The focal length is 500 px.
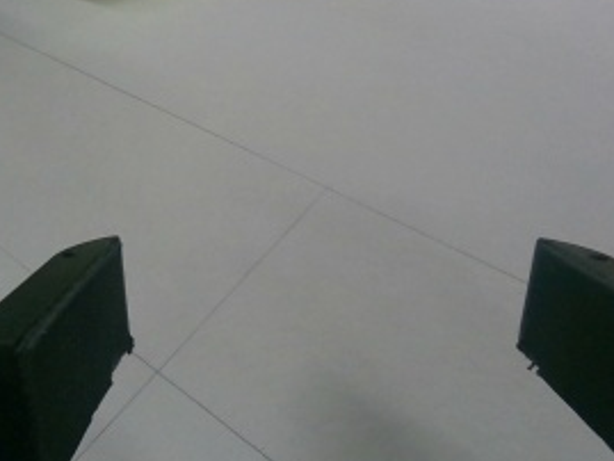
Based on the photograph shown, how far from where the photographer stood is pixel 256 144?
0.687ft

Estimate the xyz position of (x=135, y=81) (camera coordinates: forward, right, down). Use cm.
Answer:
(23.9, -8.4, -7.3)

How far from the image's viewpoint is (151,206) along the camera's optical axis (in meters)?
0.19

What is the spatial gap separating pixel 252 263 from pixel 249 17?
0.554 ft

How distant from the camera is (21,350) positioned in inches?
2.44

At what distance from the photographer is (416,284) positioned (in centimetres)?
16.6

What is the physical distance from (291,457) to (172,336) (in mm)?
52

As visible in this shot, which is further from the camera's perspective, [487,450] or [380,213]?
[380,213]

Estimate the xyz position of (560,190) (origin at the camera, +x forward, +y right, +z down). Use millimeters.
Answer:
(194, 96, -15)

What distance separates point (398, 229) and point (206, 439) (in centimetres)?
9.6

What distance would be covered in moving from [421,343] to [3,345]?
0.390 ft

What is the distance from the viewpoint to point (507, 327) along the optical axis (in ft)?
0.51

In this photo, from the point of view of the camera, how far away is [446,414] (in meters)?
0.14

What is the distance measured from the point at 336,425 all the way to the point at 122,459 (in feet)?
0.19

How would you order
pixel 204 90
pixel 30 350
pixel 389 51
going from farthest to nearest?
pixel 389 51 → pixel 204 90 → pixel 30 350

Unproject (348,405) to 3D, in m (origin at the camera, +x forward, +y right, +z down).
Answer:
(0.140, 0.011, 0.049)

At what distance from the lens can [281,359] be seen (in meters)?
0.15

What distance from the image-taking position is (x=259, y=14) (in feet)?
0.91

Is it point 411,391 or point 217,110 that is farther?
point 217,110

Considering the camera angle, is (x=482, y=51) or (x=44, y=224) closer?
(x=44, y=224)

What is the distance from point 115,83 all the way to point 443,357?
194mm

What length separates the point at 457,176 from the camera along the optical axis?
0.648 feet

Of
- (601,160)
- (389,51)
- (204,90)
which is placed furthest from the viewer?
(389,51)
